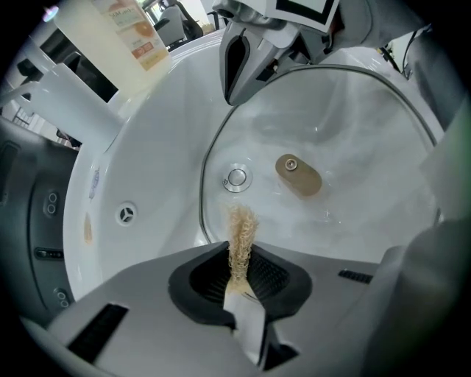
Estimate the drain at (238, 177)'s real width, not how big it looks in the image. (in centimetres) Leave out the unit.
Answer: 5.5
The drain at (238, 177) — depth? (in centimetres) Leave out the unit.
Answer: 21.2
